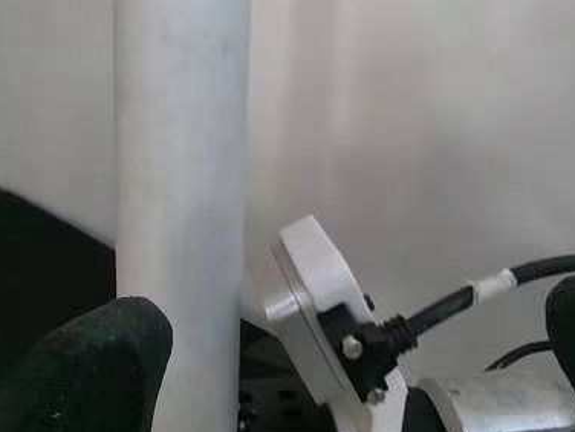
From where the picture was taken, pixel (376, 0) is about 43 cm away.
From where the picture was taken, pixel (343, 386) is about 19 cm away.
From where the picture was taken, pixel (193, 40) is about 18 cm away.
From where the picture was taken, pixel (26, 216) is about 64 cm away.
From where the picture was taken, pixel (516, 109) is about 40 cm away.
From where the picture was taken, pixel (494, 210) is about 43 cm away.
